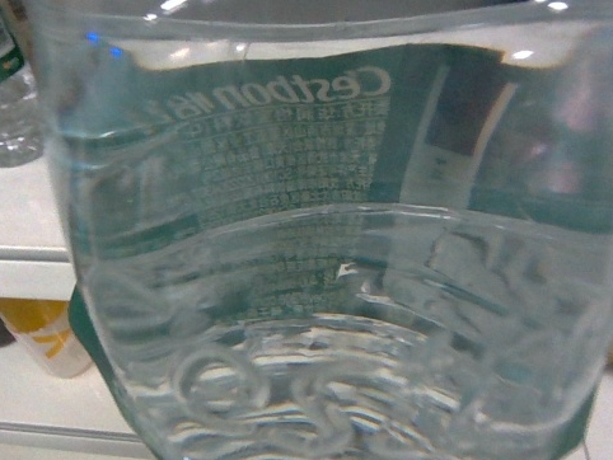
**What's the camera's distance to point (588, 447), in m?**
0.498 metres.

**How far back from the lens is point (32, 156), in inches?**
14.6 inches.

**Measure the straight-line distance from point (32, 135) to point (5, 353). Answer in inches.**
14.5 inches.

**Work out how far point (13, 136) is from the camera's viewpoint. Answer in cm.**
35.3 centimetres.

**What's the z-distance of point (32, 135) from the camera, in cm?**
36.1 centimetres.

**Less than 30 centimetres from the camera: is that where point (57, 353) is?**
Nope.

